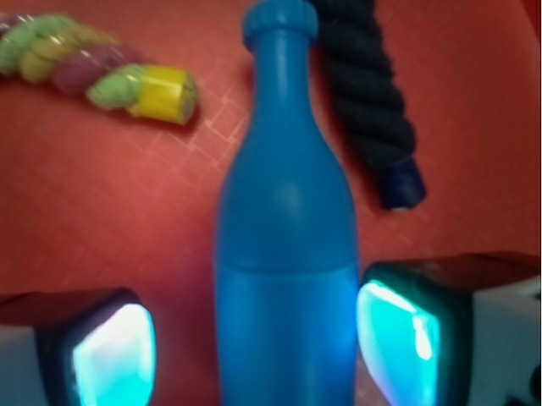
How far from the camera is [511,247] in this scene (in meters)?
0.090

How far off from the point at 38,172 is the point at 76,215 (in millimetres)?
16

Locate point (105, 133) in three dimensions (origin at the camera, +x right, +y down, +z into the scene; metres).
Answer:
(-0.042, -0.020, 0.075)

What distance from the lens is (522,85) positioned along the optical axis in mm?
89

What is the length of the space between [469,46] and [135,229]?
0.122 meters

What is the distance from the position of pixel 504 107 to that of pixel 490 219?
39 millimetres

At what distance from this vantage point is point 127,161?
0.250 feet

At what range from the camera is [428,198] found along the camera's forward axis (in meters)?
0.086

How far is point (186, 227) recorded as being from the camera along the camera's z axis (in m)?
0.078

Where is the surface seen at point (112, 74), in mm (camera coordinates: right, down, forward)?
(-34, -31, 62)

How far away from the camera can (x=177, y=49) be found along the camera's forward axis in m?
0.077

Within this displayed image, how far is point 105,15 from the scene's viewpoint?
74mm

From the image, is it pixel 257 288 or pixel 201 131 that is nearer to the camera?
pixel 257 288

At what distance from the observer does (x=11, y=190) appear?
2.85 inches

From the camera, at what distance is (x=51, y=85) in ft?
0.238

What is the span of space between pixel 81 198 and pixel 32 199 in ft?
0.046

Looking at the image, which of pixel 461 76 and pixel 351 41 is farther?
pixel 461 76

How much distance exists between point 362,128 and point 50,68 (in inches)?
3.06

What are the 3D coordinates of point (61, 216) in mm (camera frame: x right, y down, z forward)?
(-54, 3, 75)

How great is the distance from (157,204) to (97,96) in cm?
3.1
